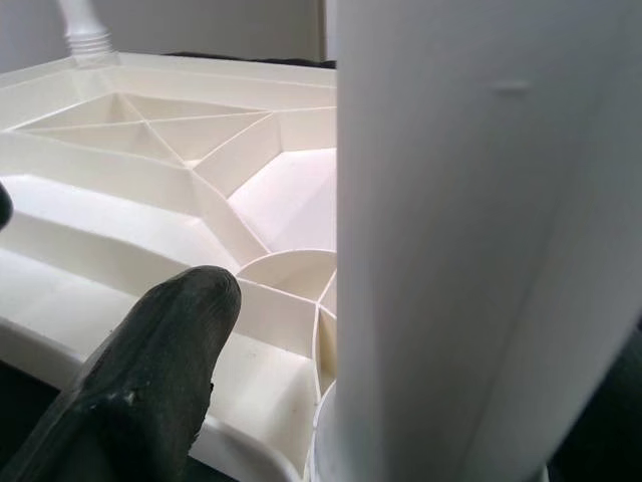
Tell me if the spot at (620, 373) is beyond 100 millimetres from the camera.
no
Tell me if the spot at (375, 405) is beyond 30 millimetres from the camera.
yes
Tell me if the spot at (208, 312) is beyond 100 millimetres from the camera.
no
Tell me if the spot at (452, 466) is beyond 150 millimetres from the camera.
no
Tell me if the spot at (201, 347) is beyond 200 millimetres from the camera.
no
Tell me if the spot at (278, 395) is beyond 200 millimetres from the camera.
no
